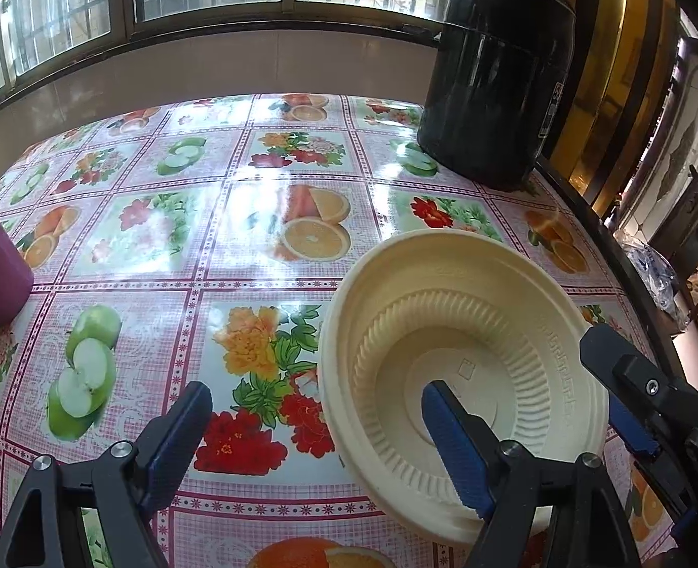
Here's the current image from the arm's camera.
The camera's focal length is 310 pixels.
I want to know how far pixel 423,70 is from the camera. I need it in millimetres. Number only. 909
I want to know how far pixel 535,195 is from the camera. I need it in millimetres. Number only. 320
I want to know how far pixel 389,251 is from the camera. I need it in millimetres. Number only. 140
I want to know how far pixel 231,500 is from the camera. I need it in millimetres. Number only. 101
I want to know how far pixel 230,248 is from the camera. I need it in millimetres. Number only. 194
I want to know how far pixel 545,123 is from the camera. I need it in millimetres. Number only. 250
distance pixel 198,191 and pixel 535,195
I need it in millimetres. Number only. 362
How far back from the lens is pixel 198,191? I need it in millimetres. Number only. 232
